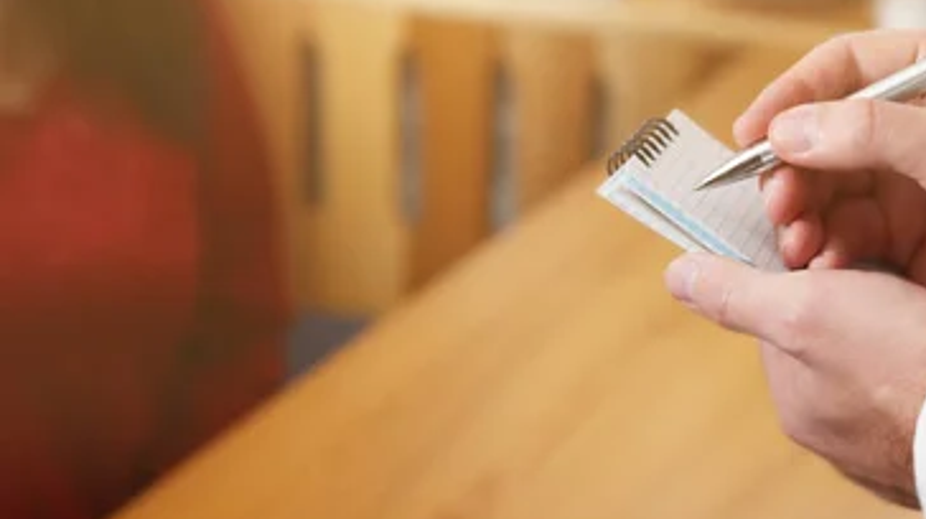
pixel (324, 418) rearward offset from pixel (868, 148): 0.317 metres
measured depth of the silver pen: 0.983 metres
the small notepad z-depth: 0.964 metres
range offset pixel (433, 484) behind pixel (835, 207): 0.163 metres
distance from pixel (433, 484) to the small notepad near (677, 202): 0.277 metres
